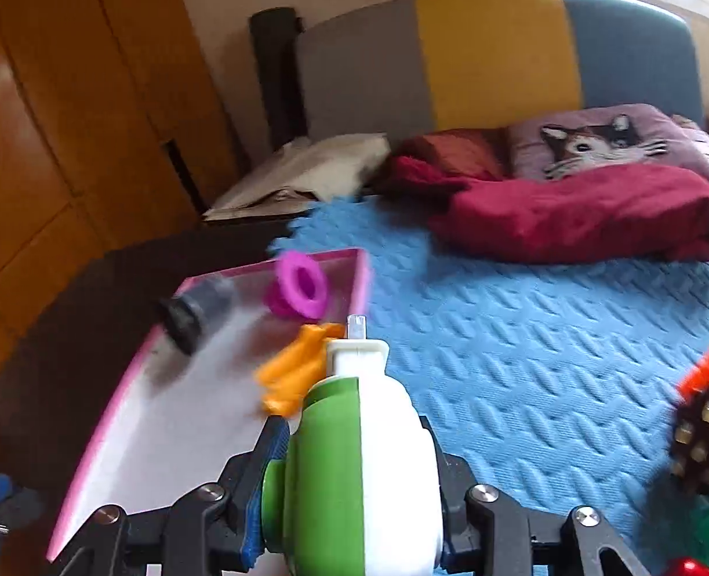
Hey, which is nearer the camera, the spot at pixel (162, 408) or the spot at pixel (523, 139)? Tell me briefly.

The closer one is the spot at pixel (162, 408).

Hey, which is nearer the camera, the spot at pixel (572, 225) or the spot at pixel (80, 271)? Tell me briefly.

The closer one is the spot at pixel (572, 225).

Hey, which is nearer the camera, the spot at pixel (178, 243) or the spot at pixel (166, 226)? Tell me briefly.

The closer one is the spot at pixel (178, 243).

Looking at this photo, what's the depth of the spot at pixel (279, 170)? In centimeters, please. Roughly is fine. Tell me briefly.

Maybe 74cm.

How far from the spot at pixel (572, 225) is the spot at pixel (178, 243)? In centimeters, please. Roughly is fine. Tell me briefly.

Close to 61cm.

